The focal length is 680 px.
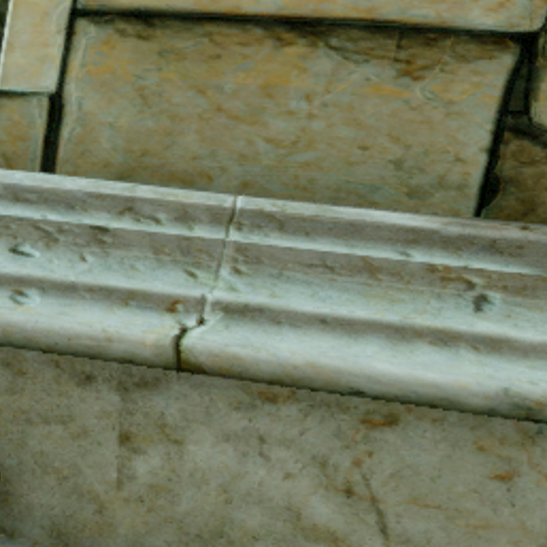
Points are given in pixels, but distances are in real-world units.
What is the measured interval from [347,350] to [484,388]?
166 mm

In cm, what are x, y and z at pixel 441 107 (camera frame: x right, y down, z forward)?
(27, -27, 112)

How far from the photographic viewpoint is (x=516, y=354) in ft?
2.84

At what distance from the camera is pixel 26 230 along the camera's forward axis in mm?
1022

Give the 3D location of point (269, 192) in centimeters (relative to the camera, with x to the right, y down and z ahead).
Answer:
(-1, -14, 116)

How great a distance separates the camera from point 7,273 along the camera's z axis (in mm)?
936

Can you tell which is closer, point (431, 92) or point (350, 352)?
point (350, 352)

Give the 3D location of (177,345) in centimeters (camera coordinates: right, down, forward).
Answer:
(-12, 9, 85)

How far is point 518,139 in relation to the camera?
111 cm

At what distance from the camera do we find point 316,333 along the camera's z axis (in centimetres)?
89

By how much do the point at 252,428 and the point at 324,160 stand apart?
1.58ft

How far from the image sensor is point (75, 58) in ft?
3.88

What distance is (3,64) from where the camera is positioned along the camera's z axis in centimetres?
120

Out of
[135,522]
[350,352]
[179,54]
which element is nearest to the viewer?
[350,352]

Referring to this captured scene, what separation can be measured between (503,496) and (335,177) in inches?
21.7

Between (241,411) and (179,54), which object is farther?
(179,54)

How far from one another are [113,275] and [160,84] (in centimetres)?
38

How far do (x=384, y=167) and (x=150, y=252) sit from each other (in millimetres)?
415

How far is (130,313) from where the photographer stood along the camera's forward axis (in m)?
0.91

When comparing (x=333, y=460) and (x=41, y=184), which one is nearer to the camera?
(x=333, y=460)

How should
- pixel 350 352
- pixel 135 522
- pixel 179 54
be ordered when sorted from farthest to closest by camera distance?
pixel 179 54 > pixel 135 522 > pixel 350 352

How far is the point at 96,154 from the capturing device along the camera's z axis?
119 cm

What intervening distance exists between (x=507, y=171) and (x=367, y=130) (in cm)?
23
